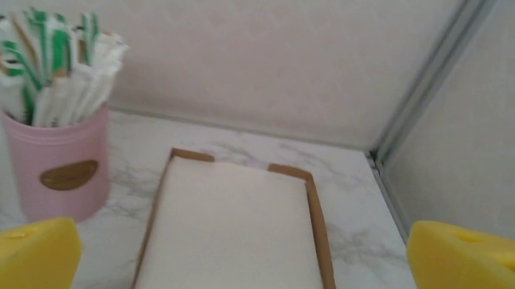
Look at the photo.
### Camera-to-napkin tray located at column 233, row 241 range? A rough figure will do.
39 cm

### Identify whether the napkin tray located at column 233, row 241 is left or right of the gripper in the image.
Left

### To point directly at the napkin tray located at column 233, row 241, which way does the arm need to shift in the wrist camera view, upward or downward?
Down

